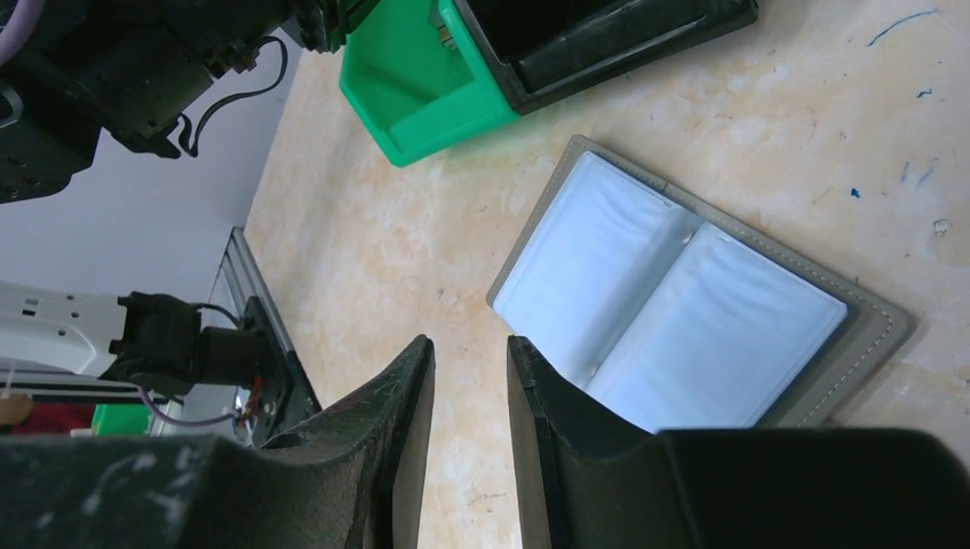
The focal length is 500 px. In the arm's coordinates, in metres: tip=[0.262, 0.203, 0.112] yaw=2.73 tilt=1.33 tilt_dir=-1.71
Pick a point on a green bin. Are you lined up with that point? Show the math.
Green bin: at (419, 86)
Spot straight below the gripper: (632, 376)
Error right in the image ≈ -0.145 m
Error up in the image ≈ 0.229 m
Image right, in the arm's axes = (cos(yaw), sin(yaw)) = (cos(2.73), sin(2.73)) = (-0.916, 0.400)
Image up, in the arm's axes = (-sin(yaw), cos(yaw)) = (-0.400, -0.916)
Move = error right * image right + error up * image up = -0.145 * (-0.916, 0.400) + 0.229 * (-0.400, -0.916) = (0.041, -0.268) m
New position = tip + move = (0.262, 0.203) + (0.041, -0.268) = (0.303, -0.065) m
Distance to move = sqrt(0.041^2 + (-0.268)^2) = 0.271 m
Lined up (within 0.02 m)? 0.271 >= 0.02, so no
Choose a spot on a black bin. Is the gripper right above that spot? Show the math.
Black bin: at (557, 45)
Spot straight below the gripper: (632, 376)
Error right in the image ≈ 0.002 m
Error up in the image ≈ 0.147 m
Image right, in the arm's axes = (cos(yaw), sin(yaw)) = (cos(2.73), sin(2.73)) = (-0.916, 0.400)
Image up, in the arm's axes = (-sin(yaw), cos(yaw)) = (-0.400, -0.916)
Move = error right * image right + error up * image up = 0.002 * (-0.916, 0.400) + 0.147 * (-0.400, -0.916) = (-0.061, -0.134) m
New position = tip + move = (0.262, 0.203) + (-0.061, -0.134) = (0.201, 0.069) m
Distance to move = sqrt((-0.061)^2 + (-0.134)^2) = 0.147 m
Lined up (within 0.02 m)? 0.147 >= 0.02, so no
